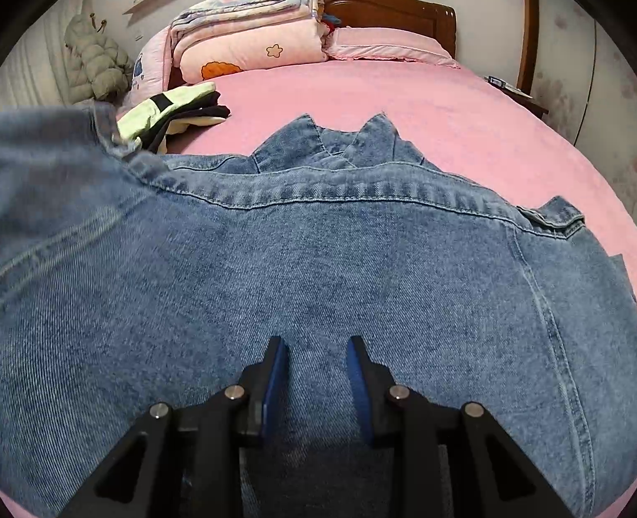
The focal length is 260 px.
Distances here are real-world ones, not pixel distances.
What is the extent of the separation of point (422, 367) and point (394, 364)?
0.01 m

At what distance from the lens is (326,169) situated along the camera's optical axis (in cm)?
18.1

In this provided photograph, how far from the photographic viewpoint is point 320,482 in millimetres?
72

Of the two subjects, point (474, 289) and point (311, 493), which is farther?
point (474, 289)

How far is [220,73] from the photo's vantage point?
81.4 cm

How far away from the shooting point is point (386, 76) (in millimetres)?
582

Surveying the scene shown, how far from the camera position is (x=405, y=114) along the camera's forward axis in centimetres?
33.6

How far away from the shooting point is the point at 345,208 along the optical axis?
0.16 metres

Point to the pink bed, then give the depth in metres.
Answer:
[398,96], 0.416 metres

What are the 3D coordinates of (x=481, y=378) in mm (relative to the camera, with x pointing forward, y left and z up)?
(93, -78, -55)

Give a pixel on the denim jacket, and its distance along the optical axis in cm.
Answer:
(315, 262), 13.4 cm

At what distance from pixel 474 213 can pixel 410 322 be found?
10.1 centimetres

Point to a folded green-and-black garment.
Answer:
[174, 113]

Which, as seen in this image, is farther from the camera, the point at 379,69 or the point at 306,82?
the point at 379,69

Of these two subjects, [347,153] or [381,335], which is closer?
[381,335]

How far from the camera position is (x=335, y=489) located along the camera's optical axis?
0.230 ft

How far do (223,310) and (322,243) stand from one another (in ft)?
0.21

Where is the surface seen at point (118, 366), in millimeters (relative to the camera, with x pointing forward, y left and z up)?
(84, 94, -48)

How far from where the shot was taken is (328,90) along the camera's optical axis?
1.483 ft

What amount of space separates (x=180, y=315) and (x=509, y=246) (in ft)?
0.69
